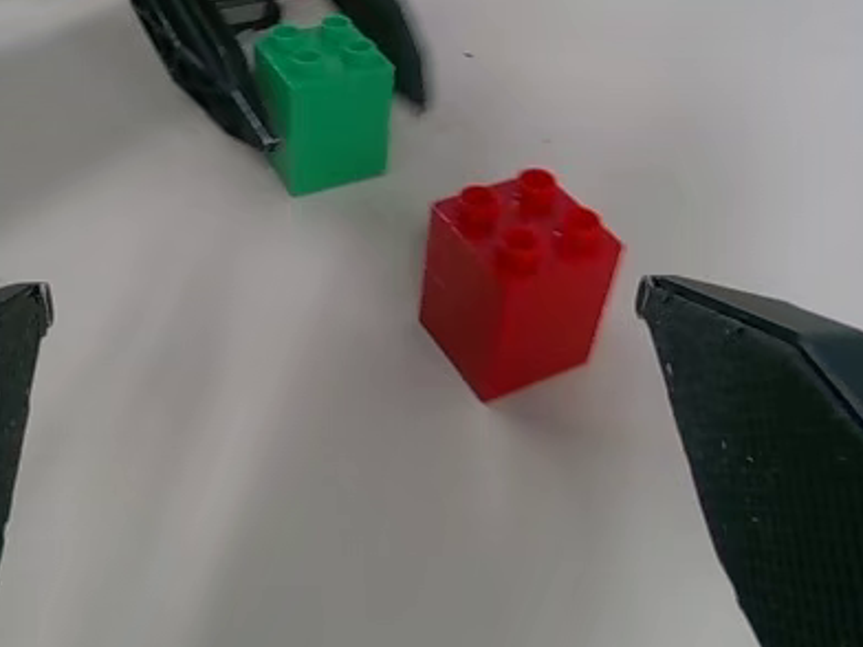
(1) In this picture, how far from the camera is the red cube?
[1] 543mm
[2] 316mm
[3] 184mm
[4] 107mm
Solution: 3
(2) need width of the red cube
[1] 53mm
[2] 110mm
Solution: 1
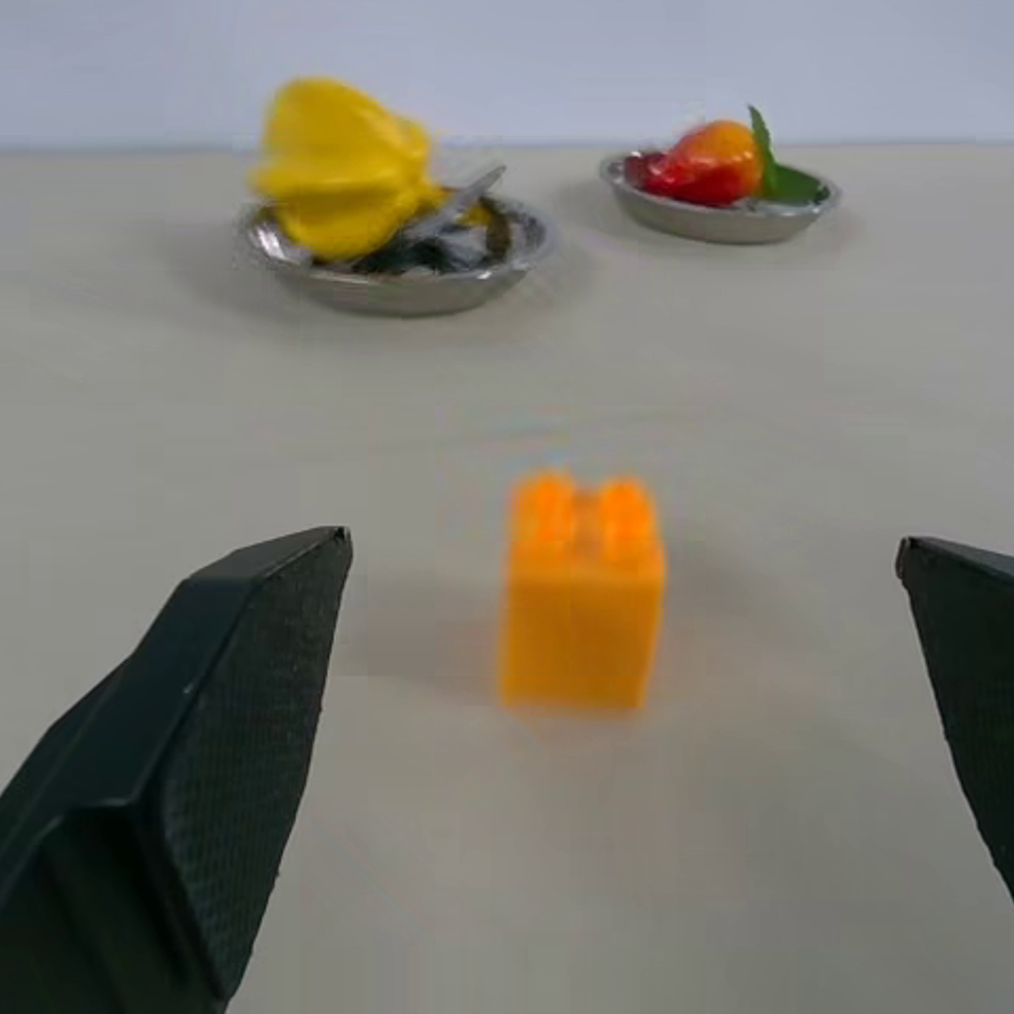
(3) In this picture, how far from the camera is the orange cube?
[1] 103mm
[2] 180mm
Solution: 2
(4) need width of the orange cube
[1] 34mm
[2] 155mm
[3] 56mm
[4] 93mm
Solution: 1
